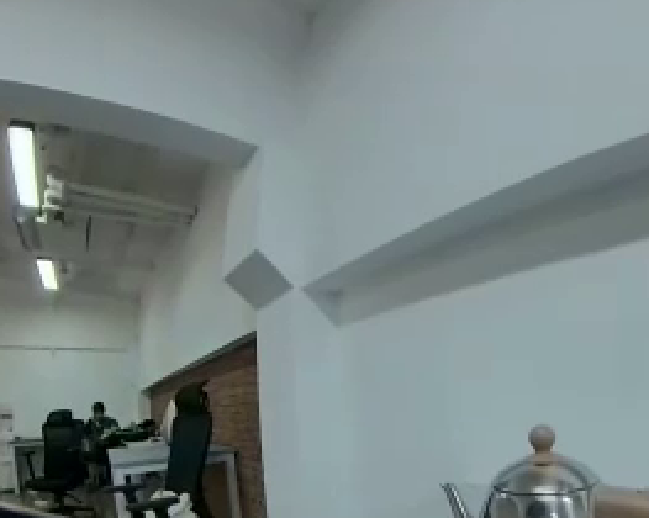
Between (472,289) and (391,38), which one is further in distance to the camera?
(391,38)

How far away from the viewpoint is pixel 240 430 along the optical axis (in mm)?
2282

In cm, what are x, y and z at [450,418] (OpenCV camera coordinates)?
(35.0, 45.4, 96.2)

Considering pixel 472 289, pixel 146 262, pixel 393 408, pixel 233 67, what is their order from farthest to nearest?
pixel 146 262 > pixel 233 67 > pixel 393 408 > pixel 472 289

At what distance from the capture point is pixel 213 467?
248.6 centimetres

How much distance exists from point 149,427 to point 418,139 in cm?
384.2

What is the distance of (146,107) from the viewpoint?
1.53 m

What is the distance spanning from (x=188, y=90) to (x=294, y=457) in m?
1.54

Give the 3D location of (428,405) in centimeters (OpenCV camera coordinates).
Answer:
(30.2, 44.2, 104.3)

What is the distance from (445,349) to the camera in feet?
3.38

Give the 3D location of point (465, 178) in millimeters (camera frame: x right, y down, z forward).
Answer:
(331, -210, 896)

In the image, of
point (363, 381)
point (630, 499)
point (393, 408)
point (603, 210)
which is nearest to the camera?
point (630, 499)

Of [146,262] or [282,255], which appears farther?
[146,262]

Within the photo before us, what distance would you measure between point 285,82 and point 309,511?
1913 millimetres

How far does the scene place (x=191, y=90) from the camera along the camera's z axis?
1652mm

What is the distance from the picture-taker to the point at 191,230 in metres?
3.58

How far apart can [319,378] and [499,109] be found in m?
1.08

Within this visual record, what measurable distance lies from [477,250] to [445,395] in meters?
0.44

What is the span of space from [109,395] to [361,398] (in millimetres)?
4869

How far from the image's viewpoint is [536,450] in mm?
240

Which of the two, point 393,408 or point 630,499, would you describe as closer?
point 630,499

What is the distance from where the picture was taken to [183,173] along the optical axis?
11.990 ft

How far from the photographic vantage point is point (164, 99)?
1.57 metres
